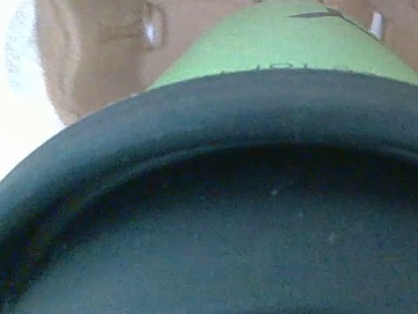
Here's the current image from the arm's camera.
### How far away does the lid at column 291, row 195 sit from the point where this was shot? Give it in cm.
I'd say 5.7cm.

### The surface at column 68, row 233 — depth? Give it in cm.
I'd say 6.8cm.

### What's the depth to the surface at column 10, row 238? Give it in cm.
The depth is 6.8cm.

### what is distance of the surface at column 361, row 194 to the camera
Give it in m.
The camera is 0.057m from the surface at column 361, row 194.

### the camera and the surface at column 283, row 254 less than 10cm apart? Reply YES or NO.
YES

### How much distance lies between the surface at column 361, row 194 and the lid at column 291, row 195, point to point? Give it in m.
Best guess: 0.008m.

